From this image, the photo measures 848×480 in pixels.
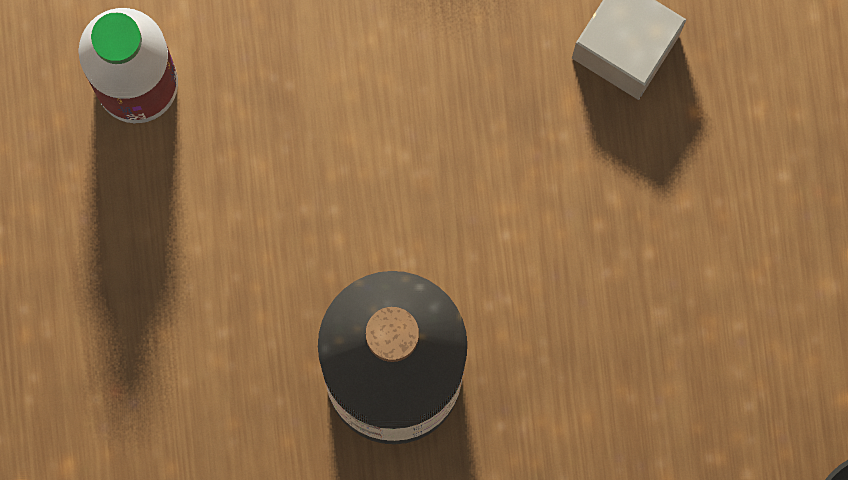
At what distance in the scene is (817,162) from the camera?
7.830ft

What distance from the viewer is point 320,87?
2390mm

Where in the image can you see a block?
[628, 42]

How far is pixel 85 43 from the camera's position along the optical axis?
2.257 meters

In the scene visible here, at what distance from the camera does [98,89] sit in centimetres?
227.9

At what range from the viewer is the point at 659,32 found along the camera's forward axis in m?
2.333

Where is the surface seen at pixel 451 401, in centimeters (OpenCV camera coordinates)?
(1.7, 9.9, 223.9)

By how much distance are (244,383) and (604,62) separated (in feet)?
1.027

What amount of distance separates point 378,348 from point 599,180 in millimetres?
369

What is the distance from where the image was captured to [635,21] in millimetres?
2334

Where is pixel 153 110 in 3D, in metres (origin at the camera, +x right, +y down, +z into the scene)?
(-0.175, -0.084, 2.355)

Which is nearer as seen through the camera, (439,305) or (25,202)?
(439,305)

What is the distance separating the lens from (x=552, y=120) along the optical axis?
238.9 centimetres

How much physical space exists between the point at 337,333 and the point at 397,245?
0.269 m

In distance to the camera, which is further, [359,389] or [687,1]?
[687,1]

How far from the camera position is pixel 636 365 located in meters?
2.370

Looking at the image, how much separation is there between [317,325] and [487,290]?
0.113 metres
